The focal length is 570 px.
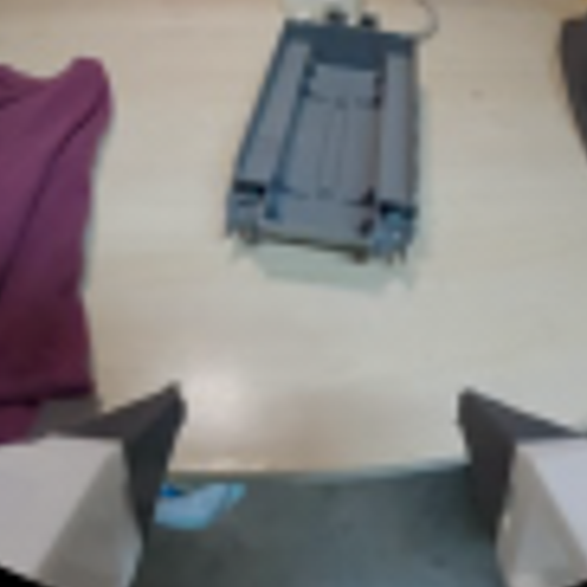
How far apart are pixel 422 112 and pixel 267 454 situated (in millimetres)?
251

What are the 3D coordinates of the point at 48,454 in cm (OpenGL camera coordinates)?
(-4.6, -3.3, -9.8)

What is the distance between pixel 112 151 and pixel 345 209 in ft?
0.495

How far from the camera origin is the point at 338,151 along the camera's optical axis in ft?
1.062

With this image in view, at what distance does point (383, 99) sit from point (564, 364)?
18.9cm

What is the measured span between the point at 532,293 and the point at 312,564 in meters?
0.752

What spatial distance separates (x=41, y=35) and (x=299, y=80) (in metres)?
0.243

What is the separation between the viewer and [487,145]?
0.350 m

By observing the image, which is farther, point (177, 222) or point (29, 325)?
point (177, 222)

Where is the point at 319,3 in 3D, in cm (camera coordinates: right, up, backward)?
(2.0, 23.2, -41.1)

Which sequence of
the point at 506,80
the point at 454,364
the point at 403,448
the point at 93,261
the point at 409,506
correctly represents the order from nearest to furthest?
the point at 403,448 → the point at 454,364 → the point at 93,261 → the point at 506,80 → the point at 409,506

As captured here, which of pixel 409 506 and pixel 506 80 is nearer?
pixel 506 80

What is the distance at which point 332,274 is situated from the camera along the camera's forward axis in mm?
293

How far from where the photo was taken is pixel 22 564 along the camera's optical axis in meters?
0.066

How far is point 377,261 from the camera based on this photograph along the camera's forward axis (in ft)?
0.977

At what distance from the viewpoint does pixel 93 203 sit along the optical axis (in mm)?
310

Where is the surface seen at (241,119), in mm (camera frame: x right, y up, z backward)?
(-34, 112, -355)

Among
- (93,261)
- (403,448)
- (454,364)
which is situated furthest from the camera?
(93,261)

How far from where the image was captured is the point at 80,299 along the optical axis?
27.0 cm

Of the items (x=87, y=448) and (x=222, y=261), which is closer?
(x=87, y=448)

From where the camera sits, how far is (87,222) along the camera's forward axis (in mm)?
280

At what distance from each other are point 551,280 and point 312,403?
14.8 centimetres

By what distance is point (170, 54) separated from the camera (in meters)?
0.392
